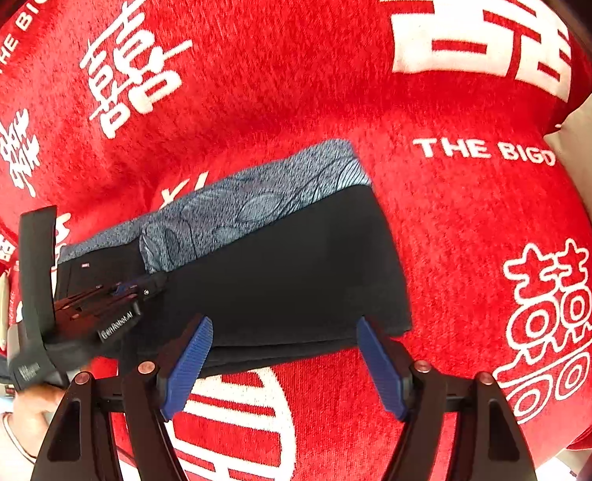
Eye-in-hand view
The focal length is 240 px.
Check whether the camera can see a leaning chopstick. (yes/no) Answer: No.
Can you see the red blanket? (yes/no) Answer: Yes.
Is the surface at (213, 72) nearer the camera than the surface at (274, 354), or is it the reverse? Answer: The surface at (274, 354).
